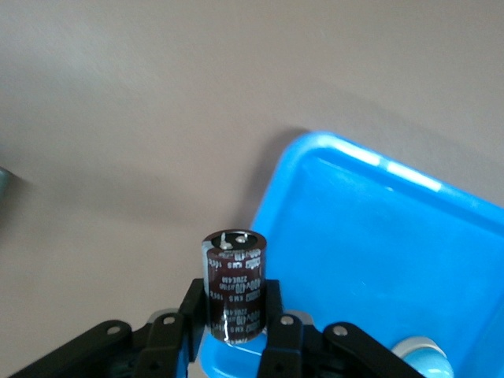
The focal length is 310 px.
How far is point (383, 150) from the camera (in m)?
0.291
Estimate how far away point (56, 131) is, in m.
0.262
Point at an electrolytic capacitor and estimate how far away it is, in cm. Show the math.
Location: (235, 287)
Edge pixels: (234, 229), (234, 343)
Apparent size = 343 − 229 = 114 px
Actual size ≈ 5.4 cm
Distance from the camera = focal length × actual size / apparent size = 310 × 5.4 / 114 = 14.7 cm
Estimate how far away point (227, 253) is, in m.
0.135
